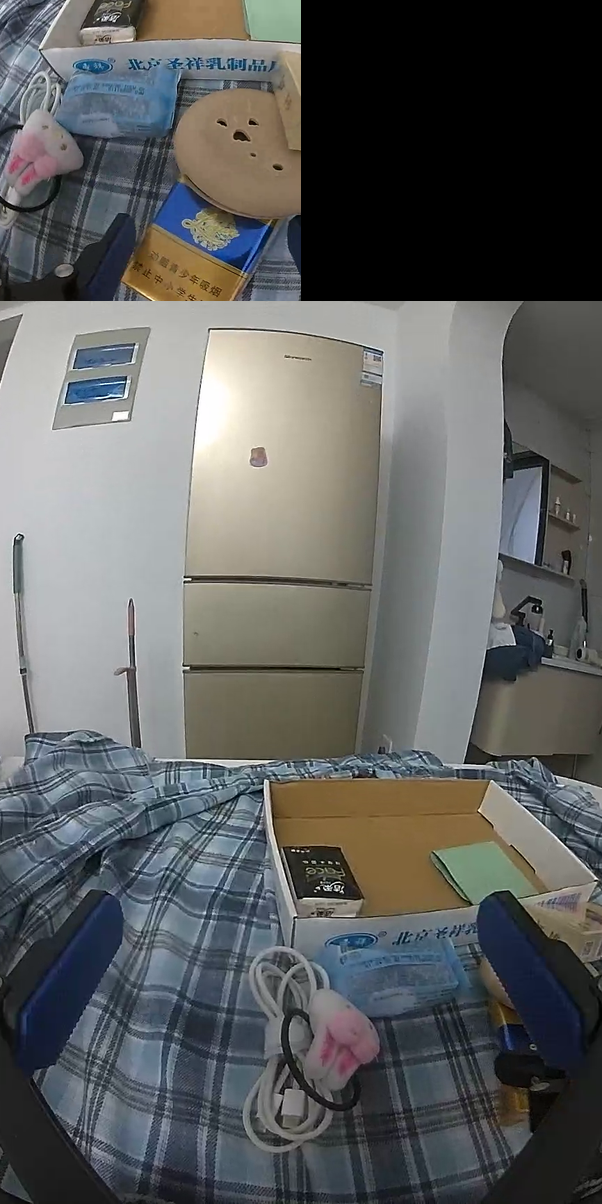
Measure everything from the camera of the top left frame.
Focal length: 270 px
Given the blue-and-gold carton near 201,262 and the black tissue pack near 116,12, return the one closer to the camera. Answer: blue-and-gold carton
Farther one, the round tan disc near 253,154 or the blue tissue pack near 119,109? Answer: blue tissue pack
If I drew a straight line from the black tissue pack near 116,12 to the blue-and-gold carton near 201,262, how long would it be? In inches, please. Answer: 7.4
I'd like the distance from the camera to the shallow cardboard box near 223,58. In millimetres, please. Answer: 145
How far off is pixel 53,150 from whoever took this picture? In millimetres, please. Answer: 152
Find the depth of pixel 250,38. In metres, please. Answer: 0.175
